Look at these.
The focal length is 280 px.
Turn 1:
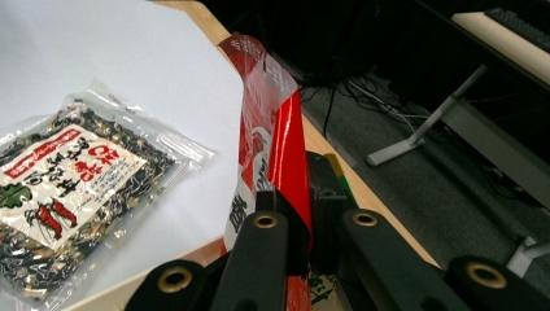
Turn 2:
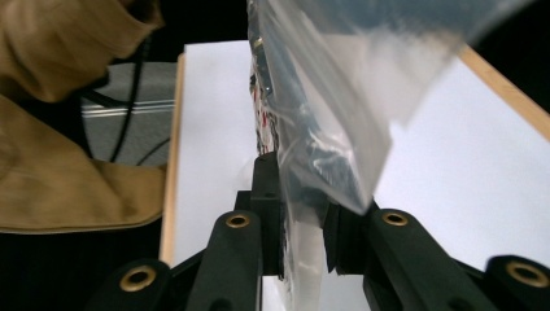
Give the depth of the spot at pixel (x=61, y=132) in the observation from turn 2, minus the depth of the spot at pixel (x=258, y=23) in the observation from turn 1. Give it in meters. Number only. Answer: -1.13
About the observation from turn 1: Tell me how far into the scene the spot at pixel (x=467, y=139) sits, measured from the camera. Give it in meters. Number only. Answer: 1.45
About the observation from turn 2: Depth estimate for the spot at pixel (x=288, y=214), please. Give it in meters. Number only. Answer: 0.08
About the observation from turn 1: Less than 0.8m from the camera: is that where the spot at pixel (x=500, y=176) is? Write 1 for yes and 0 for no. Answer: 0
